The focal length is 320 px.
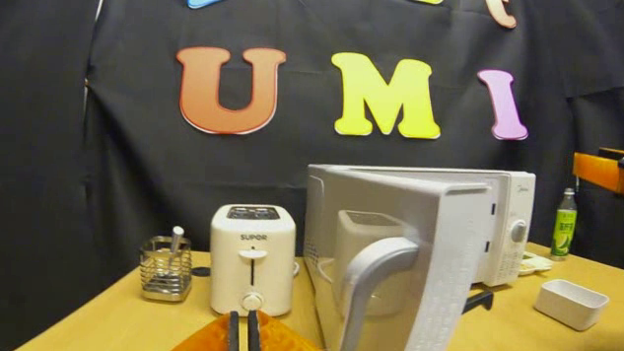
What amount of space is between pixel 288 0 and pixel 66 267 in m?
1.149

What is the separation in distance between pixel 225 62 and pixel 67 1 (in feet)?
1.839

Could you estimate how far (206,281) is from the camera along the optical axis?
0.508m

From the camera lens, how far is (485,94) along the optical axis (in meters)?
0.937

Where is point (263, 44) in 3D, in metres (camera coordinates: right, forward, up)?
(-0.127, 0.849, 0.438)

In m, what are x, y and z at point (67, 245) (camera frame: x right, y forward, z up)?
(-0.671, 0.665, -0.231)

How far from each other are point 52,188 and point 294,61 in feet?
2.614

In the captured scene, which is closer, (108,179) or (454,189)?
(454,189)

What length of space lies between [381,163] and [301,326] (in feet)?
1.978

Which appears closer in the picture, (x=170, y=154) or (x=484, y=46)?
(x=170, y=154)

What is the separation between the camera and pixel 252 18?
33.22 inches

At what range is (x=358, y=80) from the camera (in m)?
0.887

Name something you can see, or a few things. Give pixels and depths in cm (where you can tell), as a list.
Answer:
- white toaster [252,257]: 38.4 cm
- wire utensil holder [166,267]

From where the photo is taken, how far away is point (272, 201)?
840 mm

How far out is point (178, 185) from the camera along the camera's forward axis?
796 millimetres

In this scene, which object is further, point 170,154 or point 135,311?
point 170,154

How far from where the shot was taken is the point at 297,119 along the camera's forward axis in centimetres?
85.6

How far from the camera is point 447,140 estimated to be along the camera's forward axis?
36.02 inches
